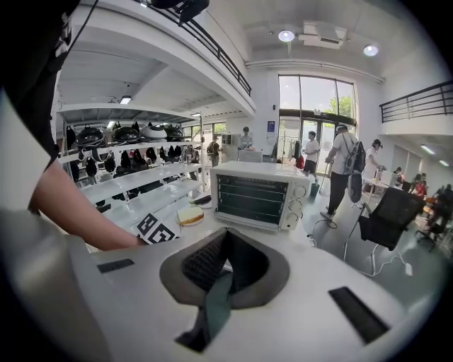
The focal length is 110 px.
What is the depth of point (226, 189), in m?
0.516
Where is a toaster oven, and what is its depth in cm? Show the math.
Pixel: (258, 195)
Edge pixels: (211, 190), (304, 199)
Size in pixels = √((304 - 211)² + (199 - 190)²) = 93 px
True size ≈ 41.4 cm
Depth = focal length × true size / size in pixels = 110 × 41.4 / 93 = 49.0 cm
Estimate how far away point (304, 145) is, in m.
3.962
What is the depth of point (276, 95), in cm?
370.7
